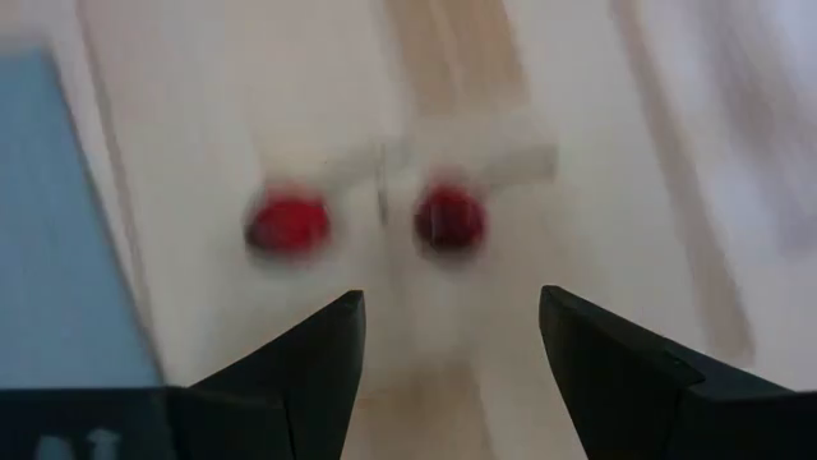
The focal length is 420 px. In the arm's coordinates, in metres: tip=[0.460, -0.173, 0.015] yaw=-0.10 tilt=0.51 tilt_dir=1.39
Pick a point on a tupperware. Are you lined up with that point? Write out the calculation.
Tupperware: pixel (58, 243)
Spot straight below the gripper: (445, 306)
Error right in the image ≈ -0.113 m
Error up in the image ≈ 0.019 m
Image right, in the arm's axes = (cos(yaw), sin(yaw)) = (cos(-0.10), sin(-0.10)) = (0.995, -0.100)
Image up, in the arm's axes = (-sin(yaw), cos(yaw)) = (0.100, 0.995)
Move = error right · image right + error up · image up = -0.113 · (0.995, -0.100) + 0.019 · (0.100, 0.995) = (-0.111, 0.030) m
New position = tip + move = (0.460, -0.173) + (-0.111, 0.030) = (0.349, -0.143) m
Distance to move = √((-0.111)² + 0.030²) = 0.115 m
Lined up (within 0.02 m)? 0.115 ≥ 0.02, so no
